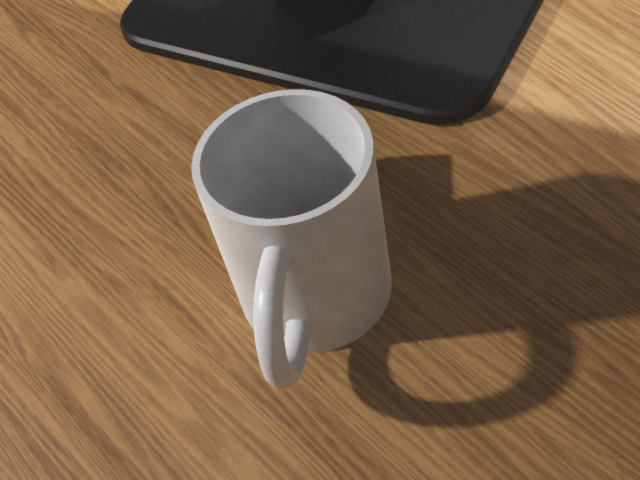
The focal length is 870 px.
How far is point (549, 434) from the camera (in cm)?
32.1
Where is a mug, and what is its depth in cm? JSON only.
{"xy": [315, 248], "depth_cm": 30.3}
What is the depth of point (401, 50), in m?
0.444
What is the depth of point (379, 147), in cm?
42.0
